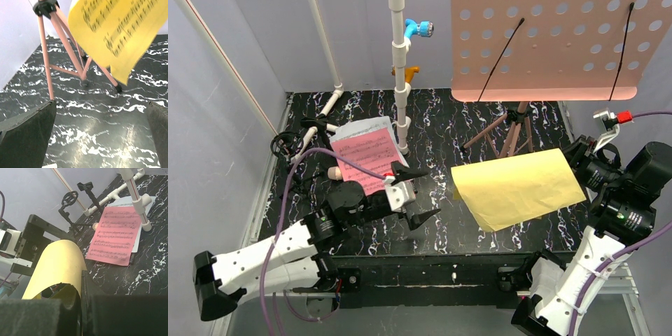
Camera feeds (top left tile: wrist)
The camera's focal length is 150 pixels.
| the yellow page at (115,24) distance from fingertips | 9.0 cm |
